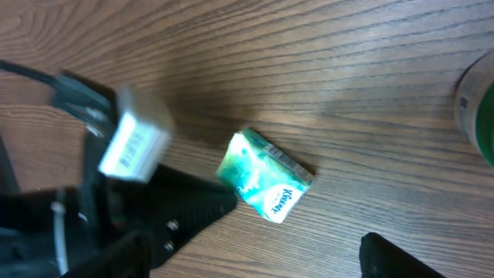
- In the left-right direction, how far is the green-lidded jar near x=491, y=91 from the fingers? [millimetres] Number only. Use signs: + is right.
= 97
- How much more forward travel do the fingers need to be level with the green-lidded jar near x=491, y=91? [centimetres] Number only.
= 4.0
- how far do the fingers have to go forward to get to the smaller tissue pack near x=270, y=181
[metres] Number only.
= 0.115
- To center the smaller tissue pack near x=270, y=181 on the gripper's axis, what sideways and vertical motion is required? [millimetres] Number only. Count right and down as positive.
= 6, 44
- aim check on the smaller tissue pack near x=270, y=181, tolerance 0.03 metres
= No.
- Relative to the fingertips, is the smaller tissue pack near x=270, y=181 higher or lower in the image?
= Higher.
